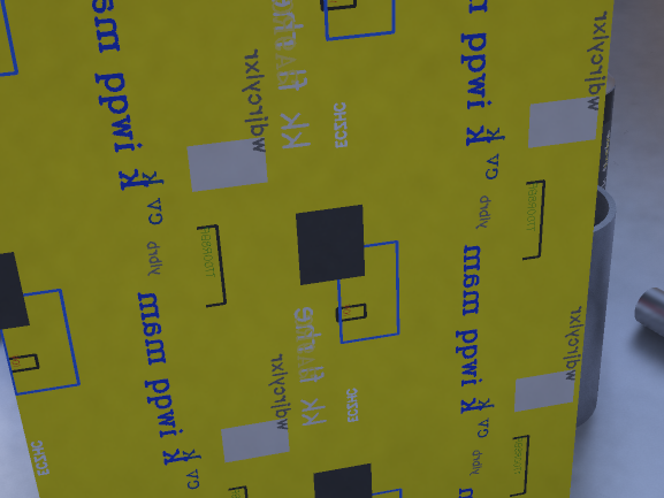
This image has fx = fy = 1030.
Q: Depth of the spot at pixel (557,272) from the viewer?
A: roughly 15 inches
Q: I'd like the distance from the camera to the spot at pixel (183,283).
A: roughly 13 inches
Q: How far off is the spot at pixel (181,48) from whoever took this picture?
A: roughly 12 inches
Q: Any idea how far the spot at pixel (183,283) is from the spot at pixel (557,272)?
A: roughly 5 inches
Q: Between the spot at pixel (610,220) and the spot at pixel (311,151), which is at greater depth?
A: the spot at pixel (610,220)
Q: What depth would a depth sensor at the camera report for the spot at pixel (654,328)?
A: roughly 21 inches
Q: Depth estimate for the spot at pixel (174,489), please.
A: roughly 15 inches
